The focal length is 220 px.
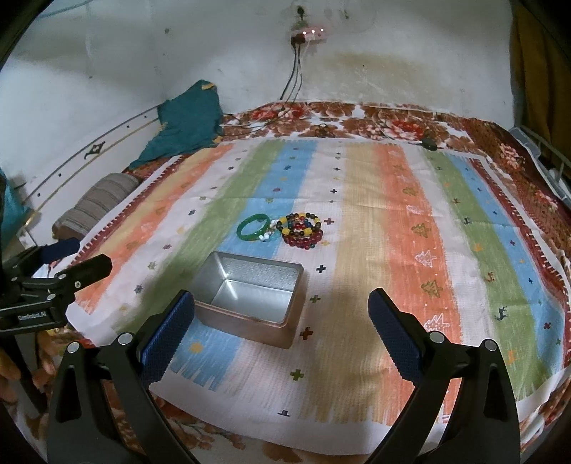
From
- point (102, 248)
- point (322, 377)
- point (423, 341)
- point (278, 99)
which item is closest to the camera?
point (423, 341)

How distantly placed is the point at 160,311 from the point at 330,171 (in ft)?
1.705

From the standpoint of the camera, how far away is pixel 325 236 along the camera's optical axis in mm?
399

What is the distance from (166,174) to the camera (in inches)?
29.37

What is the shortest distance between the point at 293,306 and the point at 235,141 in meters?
0.806

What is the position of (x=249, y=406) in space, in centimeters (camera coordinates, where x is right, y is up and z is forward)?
(-3.9, -18.8, 18.3)

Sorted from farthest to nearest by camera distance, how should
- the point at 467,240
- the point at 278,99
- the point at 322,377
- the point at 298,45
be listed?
the point at 278,99 > the point at 298,45 > the point at 467,240 > the point at 322,377

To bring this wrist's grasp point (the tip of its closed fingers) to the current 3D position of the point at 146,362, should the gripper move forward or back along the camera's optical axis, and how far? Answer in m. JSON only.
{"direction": "back", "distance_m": 0.072}

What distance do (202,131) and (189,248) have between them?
0.743 meters

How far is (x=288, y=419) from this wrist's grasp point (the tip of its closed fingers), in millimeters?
164

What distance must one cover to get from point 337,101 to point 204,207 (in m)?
0.819

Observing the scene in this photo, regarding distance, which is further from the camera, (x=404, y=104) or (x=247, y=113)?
(x=247, y=113)

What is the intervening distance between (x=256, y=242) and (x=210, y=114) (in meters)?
0.921

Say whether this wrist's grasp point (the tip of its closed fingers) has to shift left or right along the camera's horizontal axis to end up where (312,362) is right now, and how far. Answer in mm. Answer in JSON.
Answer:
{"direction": "right", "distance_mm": 33}

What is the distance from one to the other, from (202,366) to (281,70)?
46.29 inches

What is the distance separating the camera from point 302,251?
38.2 cm

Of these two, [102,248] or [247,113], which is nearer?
[102,248]

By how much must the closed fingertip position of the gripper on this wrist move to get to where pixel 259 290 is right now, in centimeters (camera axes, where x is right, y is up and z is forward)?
(-4.1, -5.1, 19.9)

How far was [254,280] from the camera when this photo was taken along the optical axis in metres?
0.330

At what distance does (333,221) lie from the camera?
424 millimetres

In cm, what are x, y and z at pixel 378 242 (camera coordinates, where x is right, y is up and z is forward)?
(16.8, -1.7, 36.9)

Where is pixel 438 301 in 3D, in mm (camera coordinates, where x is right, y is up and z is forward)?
(233, -103, 264)

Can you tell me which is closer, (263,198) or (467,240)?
(467,240)

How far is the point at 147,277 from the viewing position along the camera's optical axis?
0.368 m

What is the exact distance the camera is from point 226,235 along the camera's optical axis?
0.439 metres

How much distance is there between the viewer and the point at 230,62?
88.4cm

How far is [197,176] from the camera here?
0.670 m
